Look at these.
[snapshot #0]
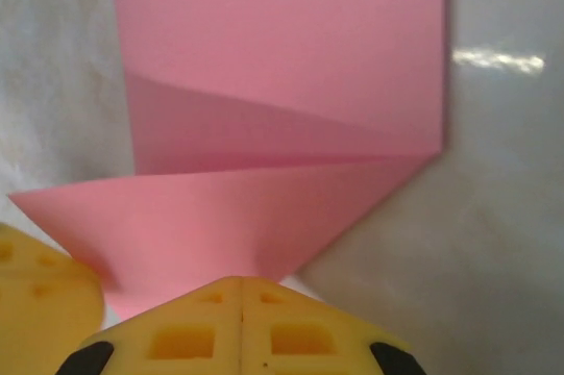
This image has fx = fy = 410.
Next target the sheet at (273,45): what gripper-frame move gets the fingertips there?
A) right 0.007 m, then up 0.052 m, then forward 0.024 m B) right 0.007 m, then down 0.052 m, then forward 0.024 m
A)
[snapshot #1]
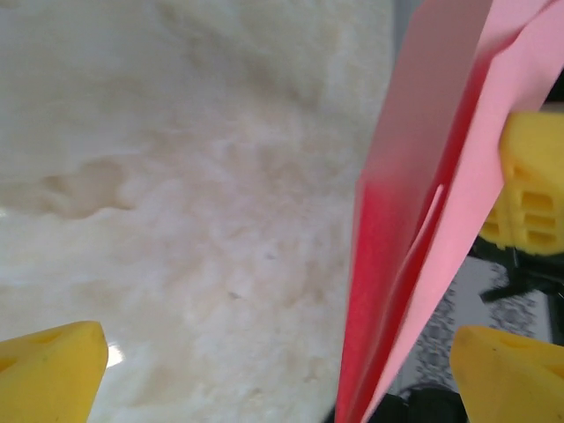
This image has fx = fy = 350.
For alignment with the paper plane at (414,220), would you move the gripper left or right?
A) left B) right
B)
